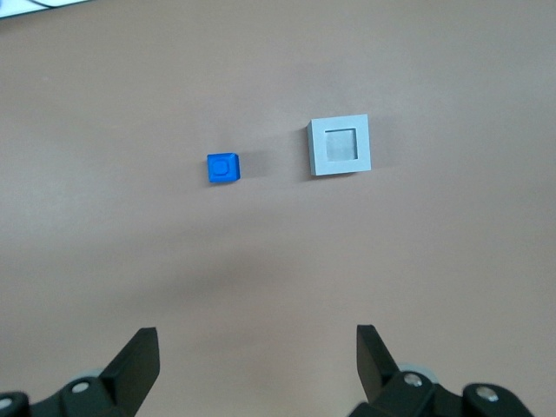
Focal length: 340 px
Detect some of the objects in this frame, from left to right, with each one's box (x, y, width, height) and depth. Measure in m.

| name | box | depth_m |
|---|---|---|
| small blue cube | [207, 153, 34, 29] | 0.531 |
| light blue square block | [308, 115, 63, 60] | 0.544 |

